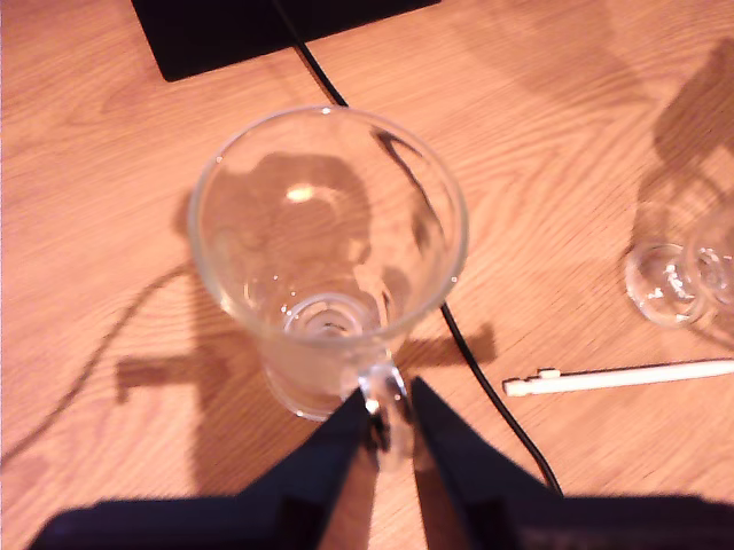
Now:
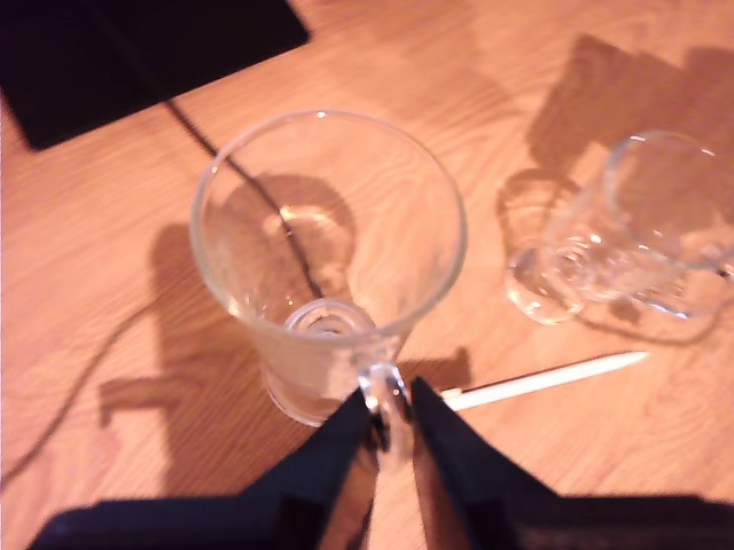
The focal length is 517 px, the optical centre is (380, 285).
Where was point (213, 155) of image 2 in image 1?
[337, 106]
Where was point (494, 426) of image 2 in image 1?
[587, 414]
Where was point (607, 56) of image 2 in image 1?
out of view
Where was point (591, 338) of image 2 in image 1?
[696, 340]
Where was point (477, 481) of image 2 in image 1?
on the gripper
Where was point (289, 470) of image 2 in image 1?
on the gripper
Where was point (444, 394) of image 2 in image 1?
[542, 375]
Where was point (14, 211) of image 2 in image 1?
[144, 137]
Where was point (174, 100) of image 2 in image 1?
[304, 46]
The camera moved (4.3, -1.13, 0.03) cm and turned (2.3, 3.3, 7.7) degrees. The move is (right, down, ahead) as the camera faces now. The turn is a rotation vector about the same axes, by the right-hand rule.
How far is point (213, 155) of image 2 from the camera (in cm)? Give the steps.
Same point in image 1: (337, 106)
Lens distortion: small
Without the rotation = (337, 106) rotated by (-2.3, -3.3, -7.7) degrees = (285, 137)
Shift in x = 285 - 213 = 72 px
Pixels from centre = 285 - 380 = -95 px
Depth = (focal length * move right - pixels from centre * move ahead) / shift = (517 * 4.3 - (-95) * 0.03) / 72 = (2223.1 - (-2.85)) / 72 = 2225.95 / 72 = 30.9 cm
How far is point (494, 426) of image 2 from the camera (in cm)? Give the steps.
Same point in image 1: (587, 414)
Lens distortion: small
Without the rotation = (587, 414) rotated by (-2.3, -3.3, -7.7) degrees = (572, 406)
Shift in x = 572 - 494 = 78 px
Pixels from centre = 572 - 380 = 192 px
Depth = (focal length * move right - pixels from centre * move ahead) / shift = (517 * 4.3 - 192 * 0.03) / 78 = (2223.1 - 5.76) / 78 = 2217.34 / 78 = 28.4 cm
